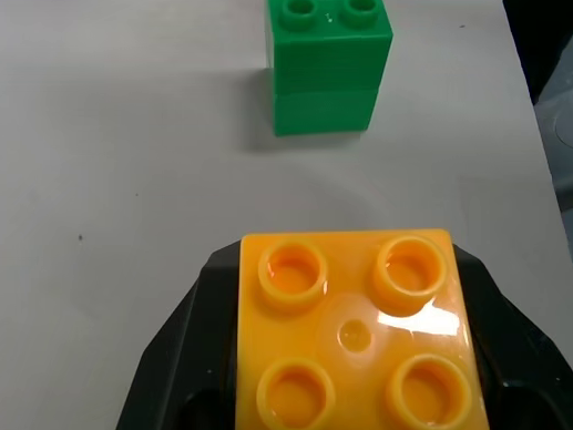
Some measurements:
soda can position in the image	not found
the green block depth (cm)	11
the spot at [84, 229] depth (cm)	12
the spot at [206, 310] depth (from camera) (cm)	7
